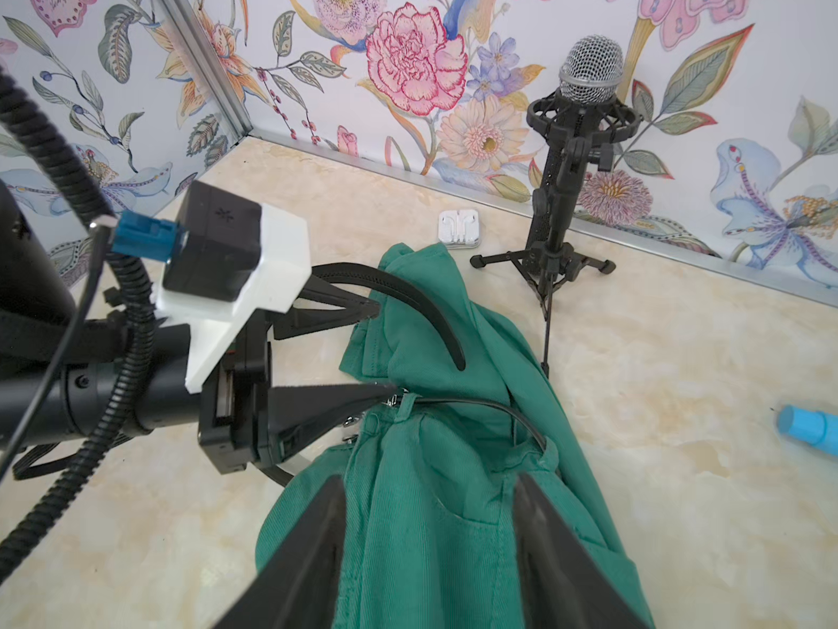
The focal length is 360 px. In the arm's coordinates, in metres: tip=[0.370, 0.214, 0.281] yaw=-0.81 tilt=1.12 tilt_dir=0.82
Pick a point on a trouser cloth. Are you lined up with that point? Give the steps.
Trouser cloth: pixel (427, 515)
Where the gripper would land if it went straight down: (458, 555)
Gap right in the image ≈ -0.020 m
Gap up in the image ≈ 0.019 m
Image right, in the arm's axes = (cos(yaw), sin(yaw)) = (cos(-0.81), sin(-0.81)) = (0.689, -0.724)
Image up, in the arm's axes = (-sin(yaw), cos(yaw)) = (0.724, 0.689)
Move = gap right × image right + gap up × image up = -0.020 × (0.689, -0.724) + 0.019 × (0.724, 0.689) = (0.000, 0.028) m
Target = tip + move = (0.370, 0.214) + (0.000, 0.028) = (0.370, 0.242) m
Distance to move = √(0.000² + 0.028²) = 0.028 m
Lined up (within 0.02 m)? 0.028 ≥ 0.02, so no
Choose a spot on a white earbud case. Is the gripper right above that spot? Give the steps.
White earbud case: pixel (459, 229)
Where the gripper would land if it went straight down: (458, 555)
Gap right in the image ≈ 0.013 m
Gap up in the image ≈ 0.349 m
Image right, in the arm's axes = (cos(yaw), sin(yaw)) = (cos(-0.81), sin(-0.81)) = (0.689, -0.724)
Image up, in the arm's axes = (-sin(yaw), cos(yaw)) = (0.724, 0.689)
Move = gap right × image right + gap up × image up = 0.013 × (0.689, -0.724) + 0.349 × (0.724, 0.689) = (0.262, 0.231) m
Target = tip + move = (0.370, 0.214) + (0.262, 0.231) = (0.632, 0.445) m
Distance to move = √(0.262² + 0.231²) = 0.349 m
Lined up (within 0.02 m)? 0.349 ≥ 0.02, so no
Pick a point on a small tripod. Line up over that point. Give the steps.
Small tripod: pixel (566, 199)
Where the gripper would land if it went straight down: (458, 555)
Gap right in the image ≈ 0.103 m
Gap up in the image ≈ 0.224 m
Image right, in the arm's axes = (cos(yaw), sin(yaw)) = (cos(-0.81), sin(-0.81)) = (0.689, -0.724)
Image up, in the arm's axes = (-sin(yaw), cos(yaw)) = (0.724, 0.689)
Move = gap right × image right + gap up × image up = 0.103 × (0.689, -0.724) + 0.224 × (0.724, 0.689) = (0.233, 0.080) m
Target = tip + move = (0.370, 0.214) + (0.233, 0.080) = (0.603, 0.294) m
Distance to move = √(0.233² + 0.080²) = 0.246 m
Already lined up (within 0.02 m)? 0.246 ≥ 0.02, so no
